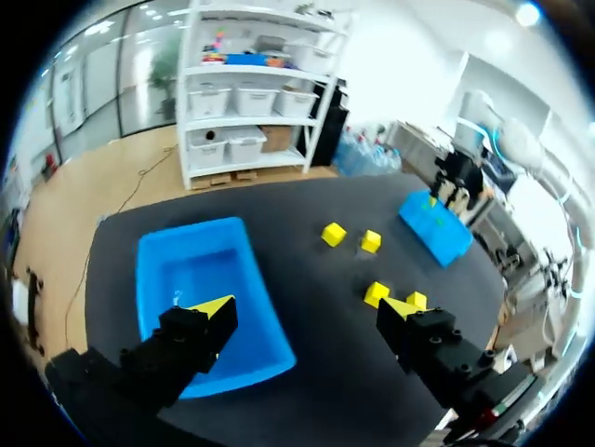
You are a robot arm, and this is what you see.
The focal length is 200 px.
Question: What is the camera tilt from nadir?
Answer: 44 degrees

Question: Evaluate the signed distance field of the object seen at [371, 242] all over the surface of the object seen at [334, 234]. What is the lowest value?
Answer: 46 millimeters

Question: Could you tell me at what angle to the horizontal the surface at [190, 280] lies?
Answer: 1 degree

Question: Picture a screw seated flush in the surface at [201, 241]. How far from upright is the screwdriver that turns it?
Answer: 88 degrees

